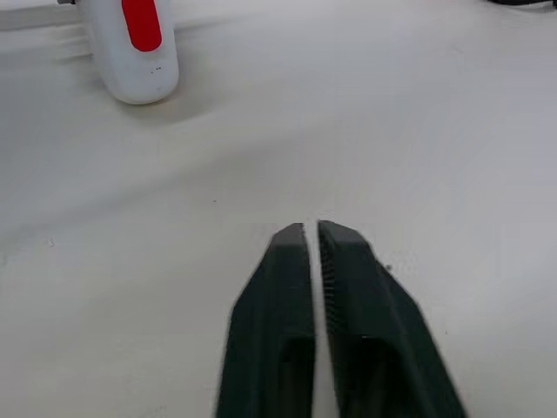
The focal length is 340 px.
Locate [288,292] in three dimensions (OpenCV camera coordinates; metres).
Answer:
(0.002, 0.016, 0.066)

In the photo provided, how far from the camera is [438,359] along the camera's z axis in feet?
0.202

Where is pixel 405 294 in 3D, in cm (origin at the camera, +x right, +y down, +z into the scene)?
(2.6, 1.7, 6.9)

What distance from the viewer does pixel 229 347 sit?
6.2 centimetres

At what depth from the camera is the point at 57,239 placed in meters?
0.120

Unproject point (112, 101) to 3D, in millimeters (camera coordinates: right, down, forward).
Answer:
(-95, -63, 192)

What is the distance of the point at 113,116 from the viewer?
178mm

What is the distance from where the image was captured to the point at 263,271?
0.074m

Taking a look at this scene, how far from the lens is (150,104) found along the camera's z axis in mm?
190

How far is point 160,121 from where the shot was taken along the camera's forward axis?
0.174m

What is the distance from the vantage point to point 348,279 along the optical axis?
0.223 feet

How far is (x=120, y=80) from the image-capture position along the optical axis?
0.175m
